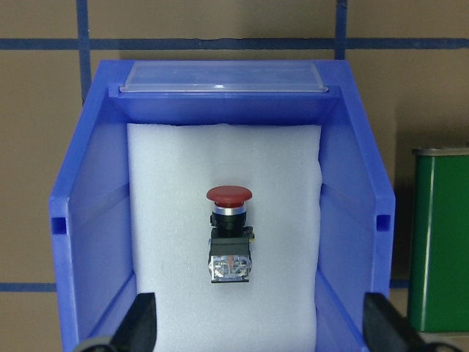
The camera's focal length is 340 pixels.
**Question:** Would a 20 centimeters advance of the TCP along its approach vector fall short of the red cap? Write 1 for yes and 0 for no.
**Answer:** 0

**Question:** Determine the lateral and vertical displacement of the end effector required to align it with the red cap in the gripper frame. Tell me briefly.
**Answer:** 2.2 centimeters left and 3.0 centimeters up, roughly.

